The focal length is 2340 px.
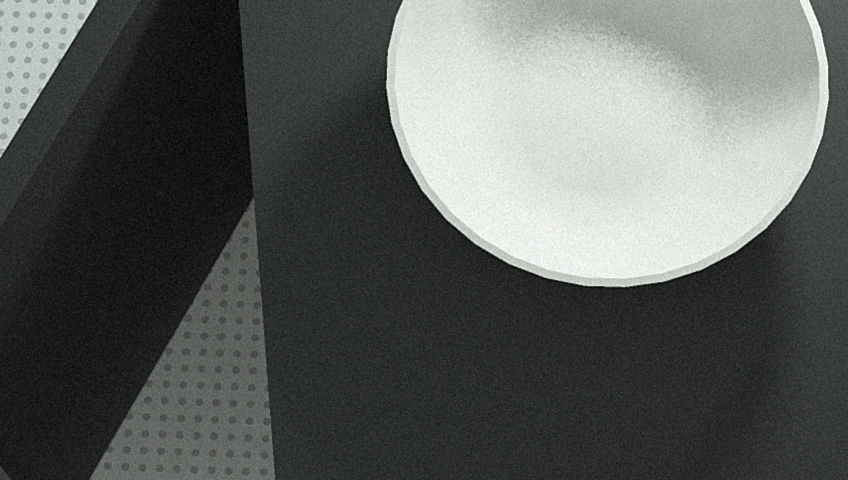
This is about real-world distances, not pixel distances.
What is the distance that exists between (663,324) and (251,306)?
0.38m

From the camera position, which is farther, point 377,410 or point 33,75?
point 33,75

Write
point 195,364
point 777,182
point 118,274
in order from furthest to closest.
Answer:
point 195,364, point 118,274, point 777,182

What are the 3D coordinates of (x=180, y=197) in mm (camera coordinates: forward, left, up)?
(1056, 110, 19)

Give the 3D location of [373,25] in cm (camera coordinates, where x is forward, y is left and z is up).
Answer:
(86.9, 1.9, 8.0)

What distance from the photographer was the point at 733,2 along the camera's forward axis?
0.85 metres

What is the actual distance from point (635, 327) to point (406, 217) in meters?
0.09

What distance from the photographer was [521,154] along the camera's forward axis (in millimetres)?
848

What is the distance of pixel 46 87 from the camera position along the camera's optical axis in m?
0.86

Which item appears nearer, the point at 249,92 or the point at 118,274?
the point at 249,92

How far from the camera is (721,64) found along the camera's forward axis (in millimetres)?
855

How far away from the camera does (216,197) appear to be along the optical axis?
3.664 feet

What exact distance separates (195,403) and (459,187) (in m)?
0.36

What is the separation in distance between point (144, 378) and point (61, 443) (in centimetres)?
9.5

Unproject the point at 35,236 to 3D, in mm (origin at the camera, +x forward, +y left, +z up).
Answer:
(889, 148, 1)

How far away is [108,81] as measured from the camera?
34.79 inches

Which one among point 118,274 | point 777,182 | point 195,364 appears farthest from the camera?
point 195,364

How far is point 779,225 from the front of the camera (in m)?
0.84

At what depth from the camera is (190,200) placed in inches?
42.32

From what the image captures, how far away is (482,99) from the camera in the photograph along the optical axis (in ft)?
2.80

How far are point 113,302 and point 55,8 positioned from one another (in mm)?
246

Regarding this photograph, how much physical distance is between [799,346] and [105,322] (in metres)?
0.34
